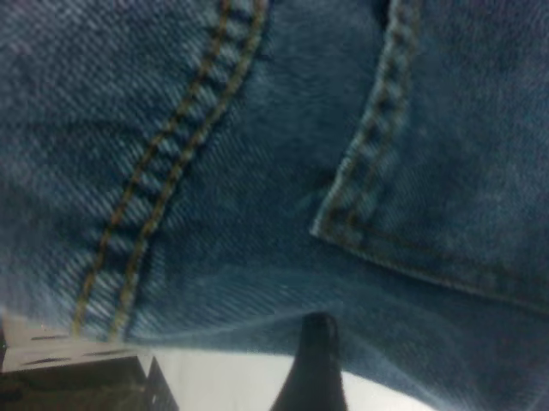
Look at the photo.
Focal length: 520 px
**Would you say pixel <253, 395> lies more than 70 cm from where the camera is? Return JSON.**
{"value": false}

